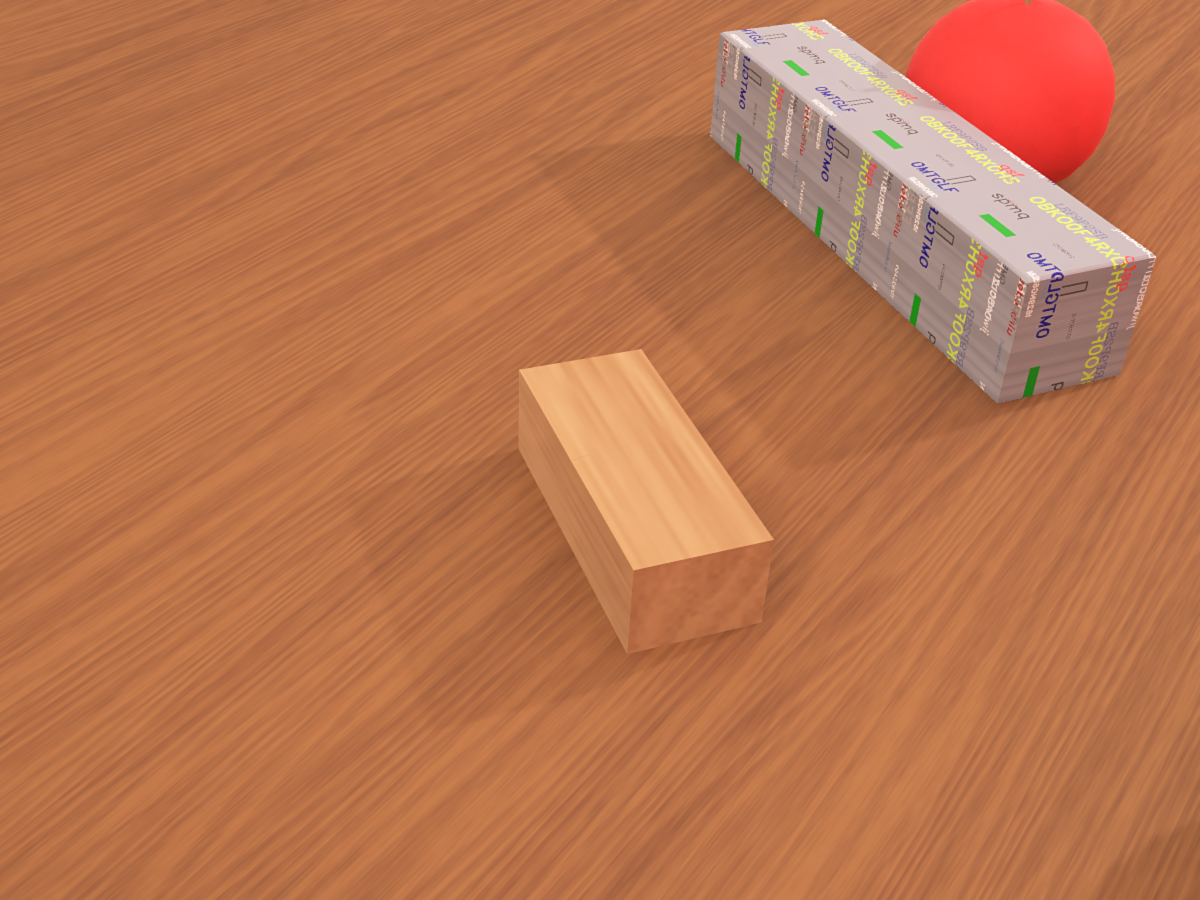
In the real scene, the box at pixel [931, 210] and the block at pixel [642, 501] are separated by 5.8 inches, point to point.
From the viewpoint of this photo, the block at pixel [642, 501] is 13.1 inches away.
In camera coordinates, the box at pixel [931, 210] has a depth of 16.6 inches.
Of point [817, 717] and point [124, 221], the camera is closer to point [817, 717].
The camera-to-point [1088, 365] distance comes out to 16.5 inches.
